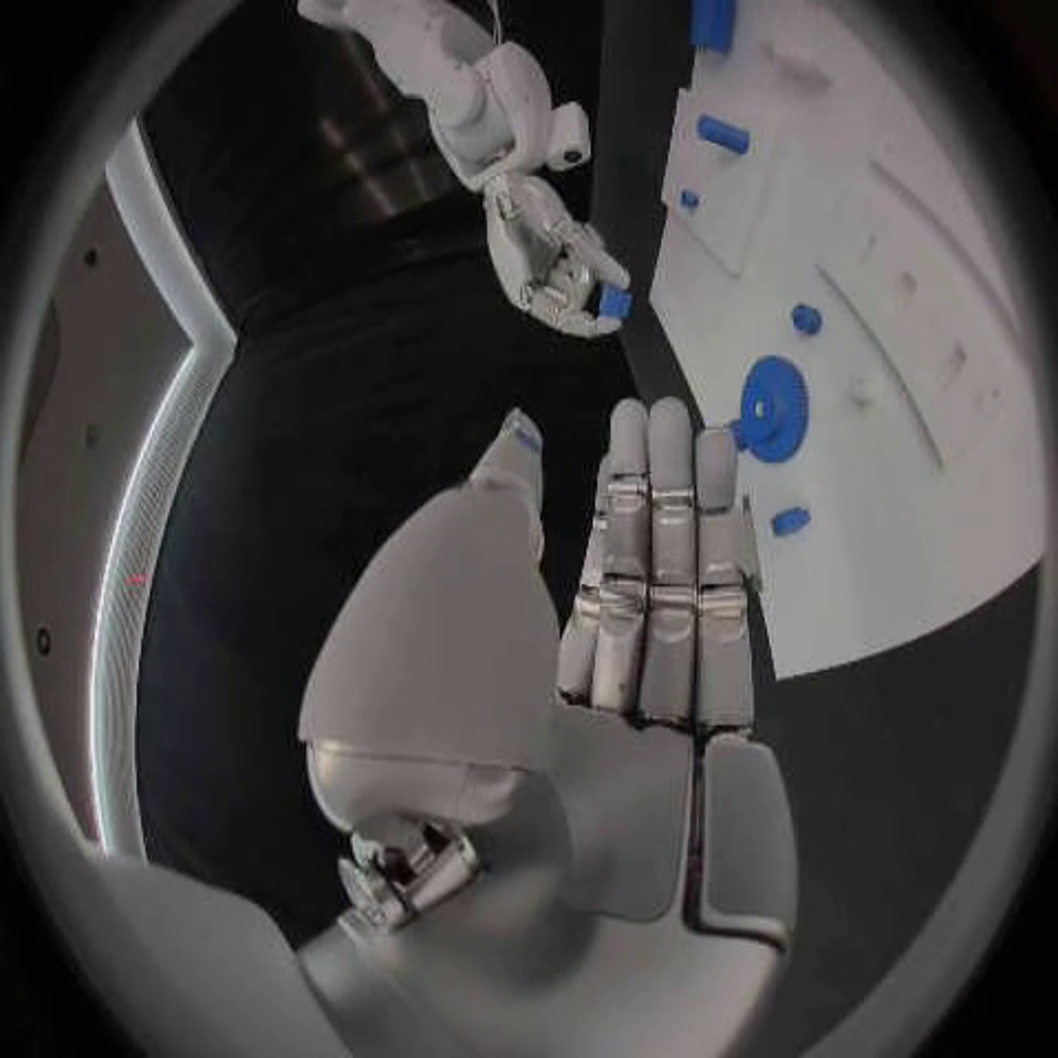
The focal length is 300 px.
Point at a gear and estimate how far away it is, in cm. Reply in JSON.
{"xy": [774, 406], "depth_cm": 15.3}
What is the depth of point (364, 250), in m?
1.022
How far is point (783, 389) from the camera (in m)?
0.145
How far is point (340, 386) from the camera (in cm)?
83.7
